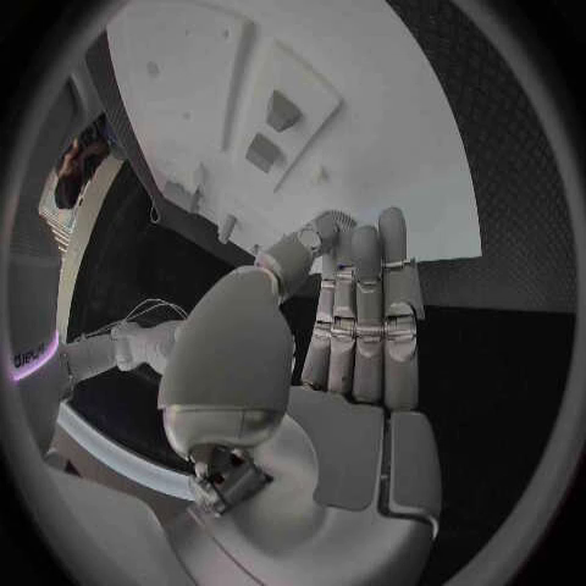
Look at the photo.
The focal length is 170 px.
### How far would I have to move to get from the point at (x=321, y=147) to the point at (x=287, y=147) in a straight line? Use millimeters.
about 27 mm

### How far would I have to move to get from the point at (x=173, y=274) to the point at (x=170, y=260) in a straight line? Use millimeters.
about 92 mm

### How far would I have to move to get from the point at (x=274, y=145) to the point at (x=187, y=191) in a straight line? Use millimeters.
about 192 mm

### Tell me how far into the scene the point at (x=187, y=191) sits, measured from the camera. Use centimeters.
about 21.6 cm

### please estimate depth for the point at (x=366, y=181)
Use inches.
about 4.7 in

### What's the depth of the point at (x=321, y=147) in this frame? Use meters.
about 0.109 m

